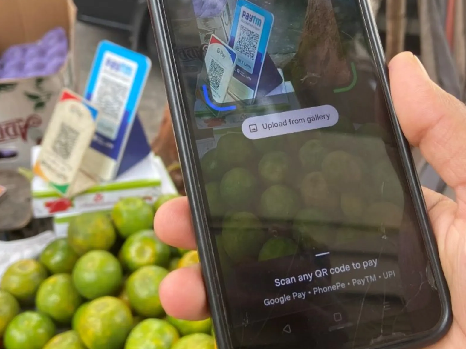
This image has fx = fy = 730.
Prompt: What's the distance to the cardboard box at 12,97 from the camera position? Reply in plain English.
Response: The range from the camera to the cardboard box at 12,97 is 49.1 inches.

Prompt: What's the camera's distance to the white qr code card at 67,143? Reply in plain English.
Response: Looking through the camera, the white qr code card at 67,143 is about 40.6 inches away.

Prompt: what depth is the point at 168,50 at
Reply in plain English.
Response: The point at 168,50 lies at roughly 29.4 inches from the camera.

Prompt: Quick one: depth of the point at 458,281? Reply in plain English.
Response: From where the picture was taken, the point at 458,281 is about 29.0 inches away.

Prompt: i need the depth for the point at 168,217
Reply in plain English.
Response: The distance from the camera to the point at 168,217 is 30.9 inches.

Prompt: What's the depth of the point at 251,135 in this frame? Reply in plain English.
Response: From where the picture was taken, the point at 251,135 is about 29.6 inches away.

